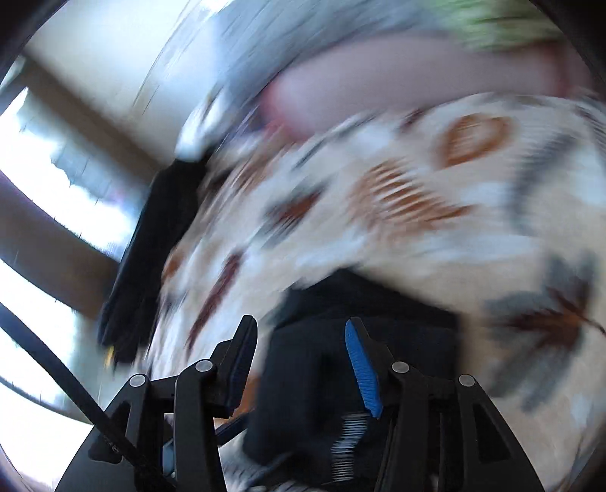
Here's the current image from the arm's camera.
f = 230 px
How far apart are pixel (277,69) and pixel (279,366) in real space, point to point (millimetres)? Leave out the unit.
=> 587
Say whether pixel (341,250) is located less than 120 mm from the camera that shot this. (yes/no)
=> no
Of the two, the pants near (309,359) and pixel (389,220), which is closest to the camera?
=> pants near (309,359)
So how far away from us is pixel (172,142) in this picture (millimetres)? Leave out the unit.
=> 1077
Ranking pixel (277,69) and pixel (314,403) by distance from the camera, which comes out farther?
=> pixel (277,69)
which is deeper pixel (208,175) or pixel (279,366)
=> pixel (208,175)
